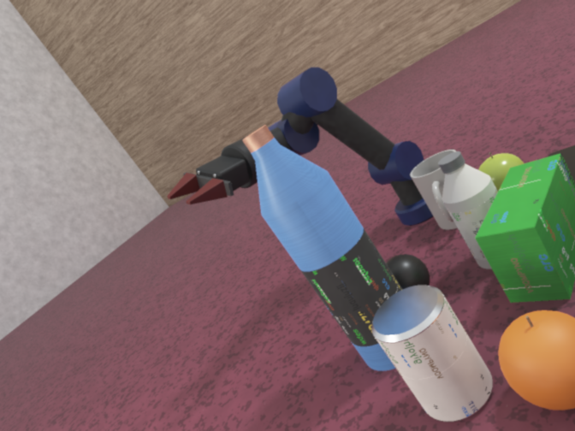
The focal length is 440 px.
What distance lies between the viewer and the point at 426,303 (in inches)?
15.16

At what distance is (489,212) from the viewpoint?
1.591 feet

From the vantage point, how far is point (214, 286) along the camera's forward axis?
4.017 feet

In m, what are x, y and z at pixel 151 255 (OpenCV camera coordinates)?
(-0.716, 0.211, 2.403)

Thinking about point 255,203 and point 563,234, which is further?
point 255,203

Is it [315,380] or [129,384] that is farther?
[129,384]

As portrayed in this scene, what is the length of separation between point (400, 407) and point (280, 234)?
0.221 m

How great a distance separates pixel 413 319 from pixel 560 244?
19.9 centimetres

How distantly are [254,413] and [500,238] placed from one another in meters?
0.395

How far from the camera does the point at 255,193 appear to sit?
2.172 m

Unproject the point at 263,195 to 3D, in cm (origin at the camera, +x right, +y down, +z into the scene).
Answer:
(-2.5, -2.1, 47.2)

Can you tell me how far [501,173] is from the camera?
2.128 ft

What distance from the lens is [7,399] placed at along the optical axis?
1.506 metres

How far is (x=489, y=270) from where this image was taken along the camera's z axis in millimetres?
555

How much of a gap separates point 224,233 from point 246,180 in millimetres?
1132

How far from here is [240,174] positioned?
2.155 ft

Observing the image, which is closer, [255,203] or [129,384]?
[129,384]

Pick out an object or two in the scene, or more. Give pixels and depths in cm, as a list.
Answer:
- box (536, 232): 41.3 cm
